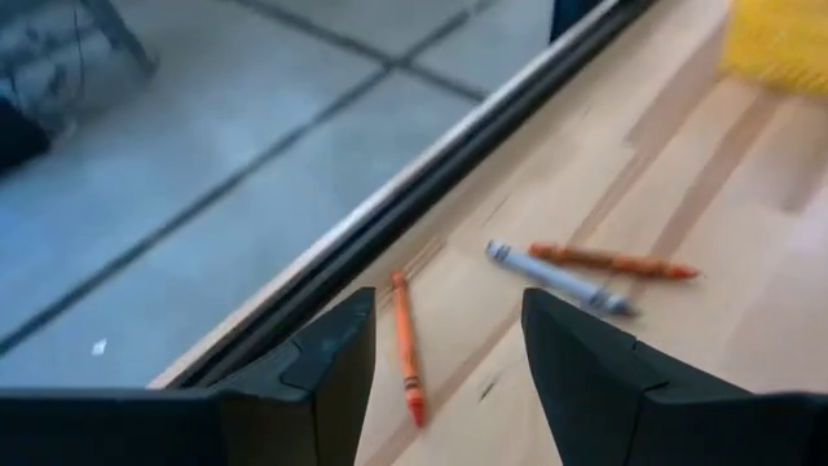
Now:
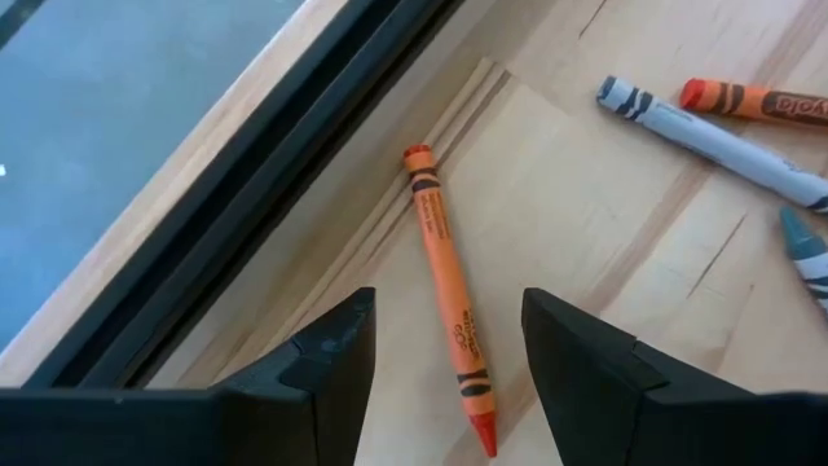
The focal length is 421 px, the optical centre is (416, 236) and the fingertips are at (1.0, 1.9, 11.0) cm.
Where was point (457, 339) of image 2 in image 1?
[406, 360]
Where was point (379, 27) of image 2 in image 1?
[376, 224]
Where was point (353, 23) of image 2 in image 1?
[366, 224]
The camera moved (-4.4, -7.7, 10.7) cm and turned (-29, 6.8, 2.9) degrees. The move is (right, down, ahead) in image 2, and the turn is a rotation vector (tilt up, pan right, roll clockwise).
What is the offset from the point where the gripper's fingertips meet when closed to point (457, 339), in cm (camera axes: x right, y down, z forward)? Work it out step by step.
In image 1: (406, 360)
Lens distortion: small
Without the rotation = (406, 360) rotated by (29, -6.8, -2.9) degrees = (356, 144)
Shift in y = 144 - 339 = -195 px
Pixels from centre = 144 - 236 = -92 px
Depth = (focal length * move down - pixels from centre * move ahead) / shift = (421 * (-7.7) - (-92) * 10.7) / (-195) = (-3241.7 - (-984.4)) / (-195) = -2257.3 / (-195) = 11.6 cm
Right of the camera = (x - centre x) * depth / focal length = (457 - 416) * 11.6 / 421 = 1.1 cm
Down from the camera = (y - centre y) * depth / focal length = (339 - 236) * 11.6 / 421 = 2.8 cm
From the fingertips = (right, down, depth) - fingertips = (1.1, 2.8, 11.6) - (1.0, 1.9, 11.0) = (0.1, 0.9, 0.6) cm
Between the fingers? maybe
